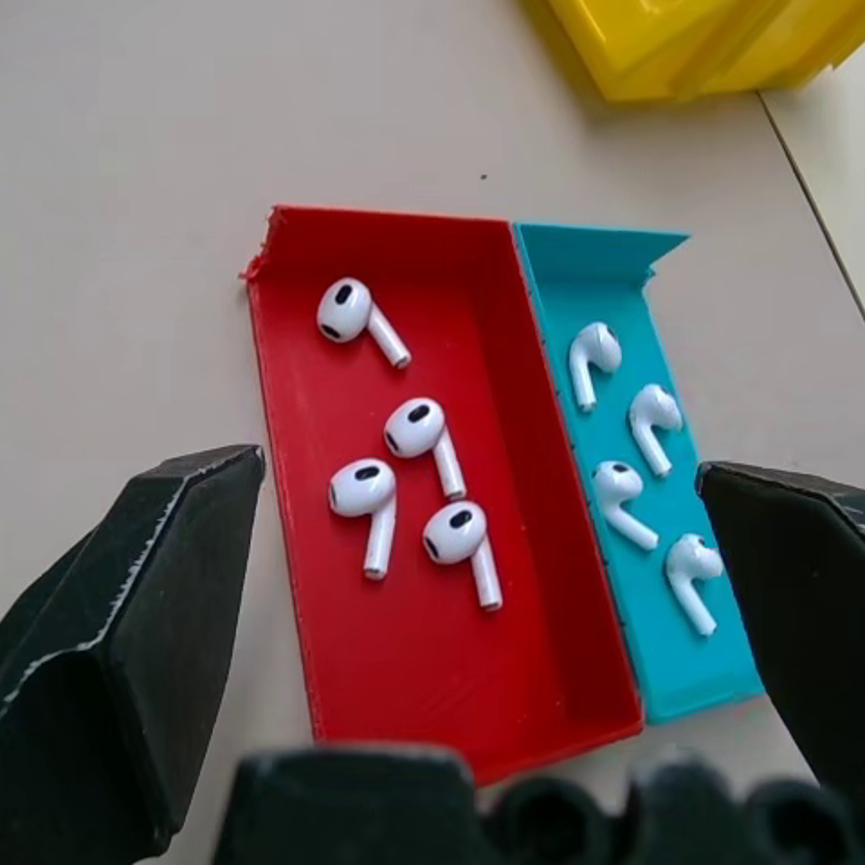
- Suppose the blue tray @ column 586, row 274 gets nudged to the left in the picture; would it end up more centred?
- yes
- Which direction, left or right, would a camera pan that heads toward the blue tray @ column 586, row 274?
- right
